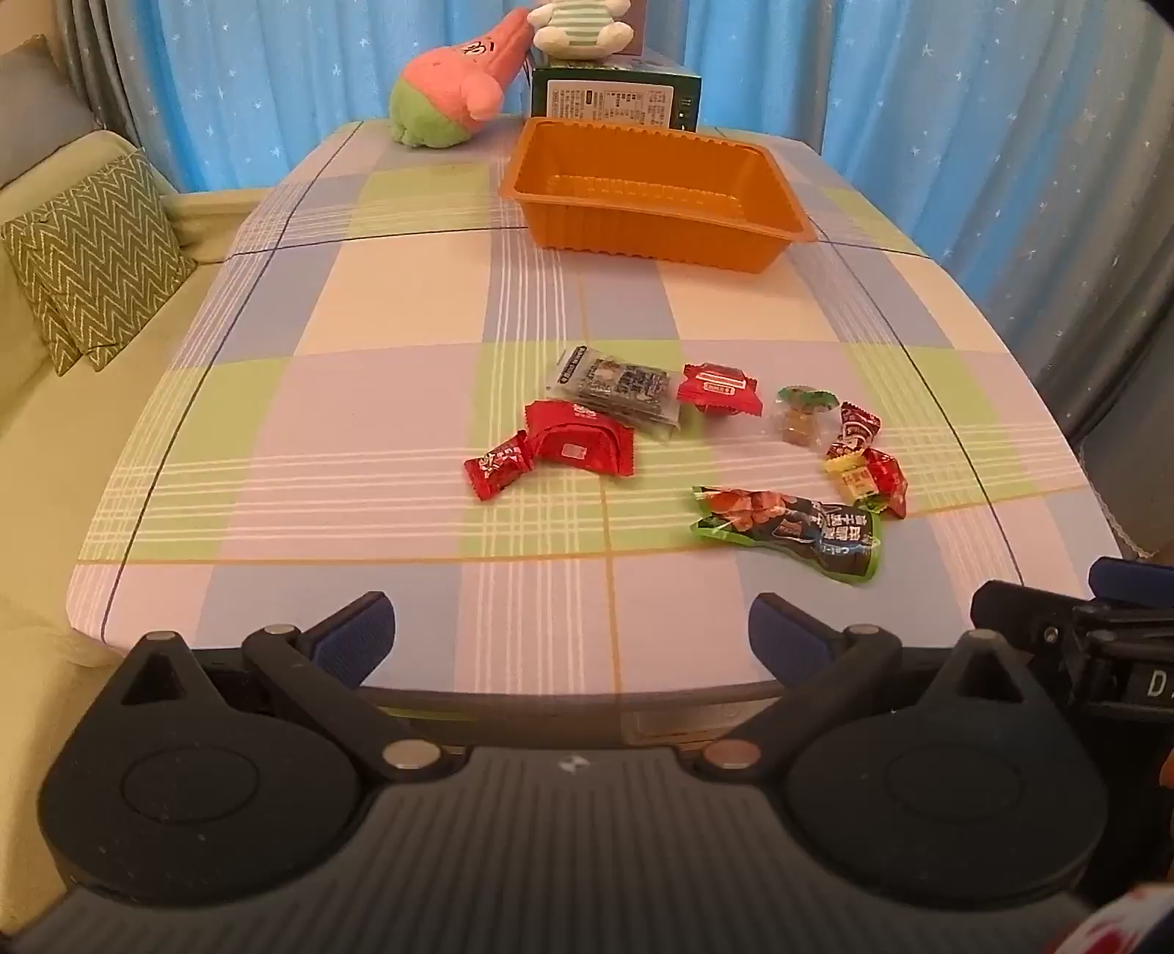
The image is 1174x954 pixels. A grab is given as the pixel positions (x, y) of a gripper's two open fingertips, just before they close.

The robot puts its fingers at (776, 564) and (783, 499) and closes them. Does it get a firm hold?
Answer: Yes

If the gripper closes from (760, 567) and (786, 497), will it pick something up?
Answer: Yes

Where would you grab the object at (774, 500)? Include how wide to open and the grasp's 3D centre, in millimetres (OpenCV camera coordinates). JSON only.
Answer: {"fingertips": [[811, 487], [817, 597]], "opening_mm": 75, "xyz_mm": [138, 43, 290]}

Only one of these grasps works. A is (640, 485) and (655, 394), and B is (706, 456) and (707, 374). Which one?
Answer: B

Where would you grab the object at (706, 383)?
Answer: [[648, 402], [774, 430]]

